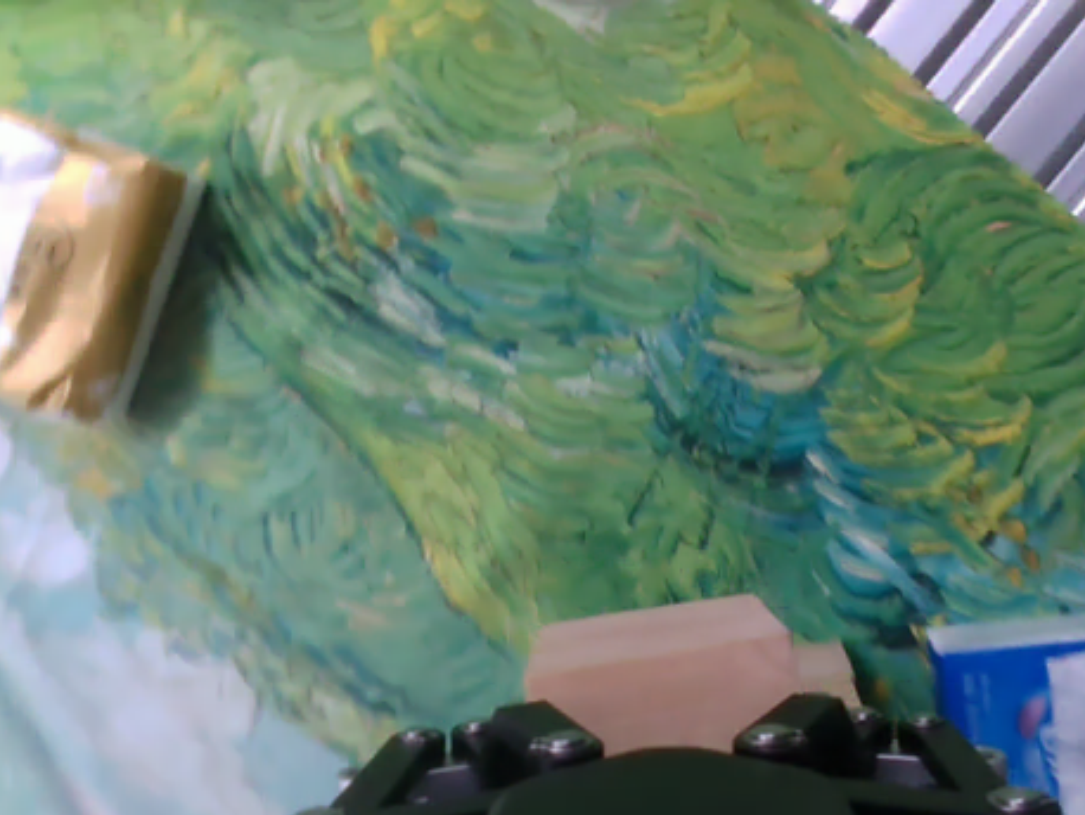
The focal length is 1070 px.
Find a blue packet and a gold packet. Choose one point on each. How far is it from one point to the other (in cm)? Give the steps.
Blue packet: pixel (993, 655), depth ≈ 50.6 cm
Gold packet: pixel (107, 228), depth ≈ 50.0 cm
Offset across the image ≈ 46.0 cm
Depth offset = 50.6 - 50.0 = 0.6 cm
Distance = sqrt(offset across the image^2 + depth offset^2) = sqrt(46.0^2 + 0.6^2) = 46.0 cm
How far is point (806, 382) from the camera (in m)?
0.549
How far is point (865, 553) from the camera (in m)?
0.551
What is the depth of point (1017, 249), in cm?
54.2
